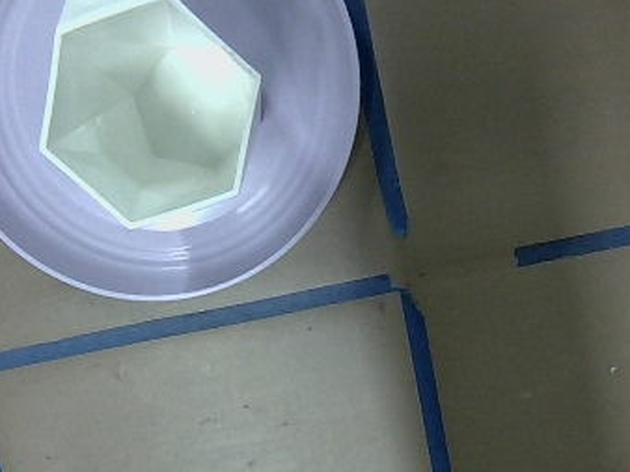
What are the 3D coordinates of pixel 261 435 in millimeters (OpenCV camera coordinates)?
(-28, 107, 457)

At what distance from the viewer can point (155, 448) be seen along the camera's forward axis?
46.0 centimetres

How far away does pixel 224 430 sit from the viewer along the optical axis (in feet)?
1.499

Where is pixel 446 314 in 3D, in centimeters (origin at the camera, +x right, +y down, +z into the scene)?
(6.8, 4.0, 44.2)

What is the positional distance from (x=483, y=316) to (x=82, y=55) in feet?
0.761

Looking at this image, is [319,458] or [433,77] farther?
[319,458]

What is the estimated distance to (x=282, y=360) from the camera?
17.71 inches

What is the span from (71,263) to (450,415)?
0.209 m

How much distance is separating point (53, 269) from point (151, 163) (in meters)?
0.070

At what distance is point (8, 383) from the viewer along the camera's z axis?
1.501 ft

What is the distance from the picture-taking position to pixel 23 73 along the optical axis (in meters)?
0.424

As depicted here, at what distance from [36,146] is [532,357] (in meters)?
0.272

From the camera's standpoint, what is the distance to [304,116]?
16.54 inches

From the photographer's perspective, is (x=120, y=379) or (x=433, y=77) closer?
(x=433, y=77)

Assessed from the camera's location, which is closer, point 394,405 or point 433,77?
point 433,77

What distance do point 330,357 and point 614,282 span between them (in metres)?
0.150

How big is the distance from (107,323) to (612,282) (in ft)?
0.857

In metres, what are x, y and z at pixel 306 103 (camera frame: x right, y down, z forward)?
(-0.004, -0.063, 0.419)

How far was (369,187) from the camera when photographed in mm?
433

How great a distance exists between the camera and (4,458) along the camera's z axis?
46.4 cm

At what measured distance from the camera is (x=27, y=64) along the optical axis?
0.424m
